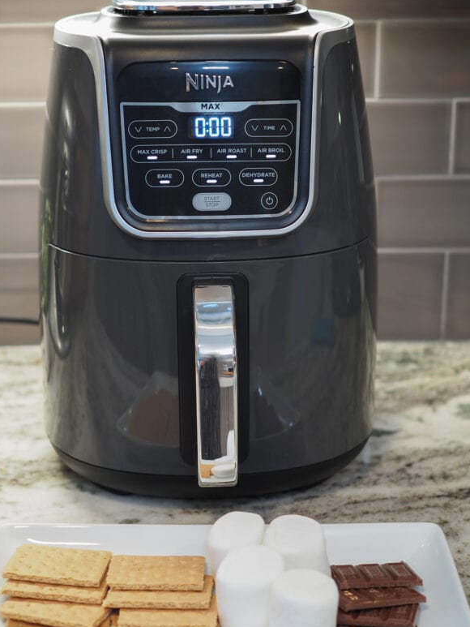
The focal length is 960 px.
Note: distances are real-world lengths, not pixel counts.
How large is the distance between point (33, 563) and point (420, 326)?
23.7 inches

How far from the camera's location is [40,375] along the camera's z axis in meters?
1.01

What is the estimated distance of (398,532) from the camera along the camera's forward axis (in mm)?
697

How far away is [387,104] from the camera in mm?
1021

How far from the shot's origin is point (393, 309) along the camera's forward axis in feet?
3.59

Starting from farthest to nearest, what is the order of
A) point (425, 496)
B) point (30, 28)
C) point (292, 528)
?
point (30, 28)
point (425, 496)
point (292, 528)

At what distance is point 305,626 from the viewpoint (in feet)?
1.82

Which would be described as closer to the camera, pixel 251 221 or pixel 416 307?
pixel 251 221

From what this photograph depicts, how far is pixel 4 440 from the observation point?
0.87m

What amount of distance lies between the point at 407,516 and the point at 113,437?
24 centimetres

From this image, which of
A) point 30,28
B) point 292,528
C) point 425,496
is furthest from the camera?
point 30,28

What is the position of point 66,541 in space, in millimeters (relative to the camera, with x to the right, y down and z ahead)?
(-124, 167, 698)

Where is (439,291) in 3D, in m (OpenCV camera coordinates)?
(0.23, -0.02, 1.09)

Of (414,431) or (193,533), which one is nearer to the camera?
(193,533)

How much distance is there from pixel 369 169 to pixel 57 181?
232mm

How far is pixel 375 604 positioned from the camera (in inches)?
23.8

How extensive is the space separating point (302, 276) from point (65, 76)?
0.22 m

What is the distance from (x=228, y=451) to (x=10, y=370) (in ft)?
1.39

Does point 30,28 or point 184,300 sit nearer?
point 184,300

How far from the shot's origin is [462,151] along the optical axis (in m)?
1.04

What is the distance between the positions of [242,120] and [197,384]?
184mm

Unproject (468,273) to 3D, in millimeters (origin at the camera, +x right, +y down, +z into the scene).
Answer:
(260, -44, 1085)

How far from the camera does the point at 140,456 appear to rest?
73 centimetres
